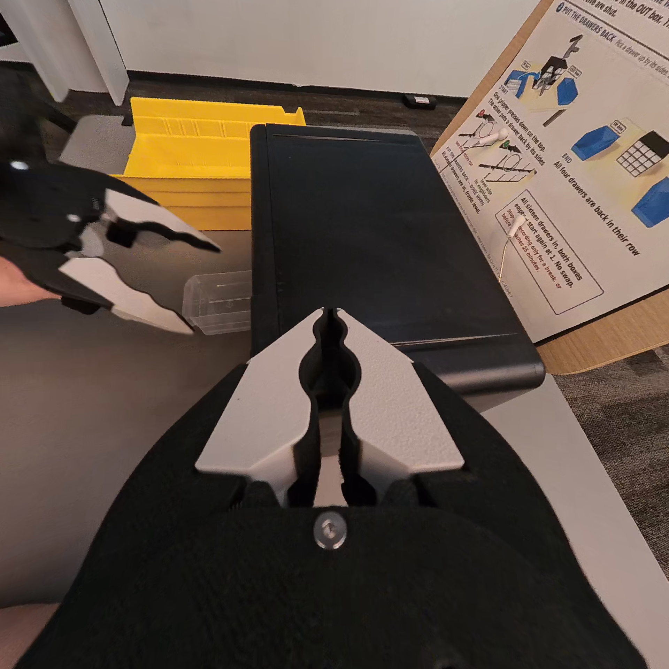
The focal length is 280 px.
point-to-point distance the spot at (543,613)–the grey table at (108,398) - 405 millimeters
closer to camera (the spot at (640,506) vs the instruction poster at (579,163)) - the instruction poster at (579,163)
3D distance between the instruction poster at (579,163) and the black cabinet at (380,235) - 194 millimeters
measured depth of the black cabinet at (380,235) - 193 millimeters
d(the spot at (316,40), the spot at (640,506)) - 3313 millimeters
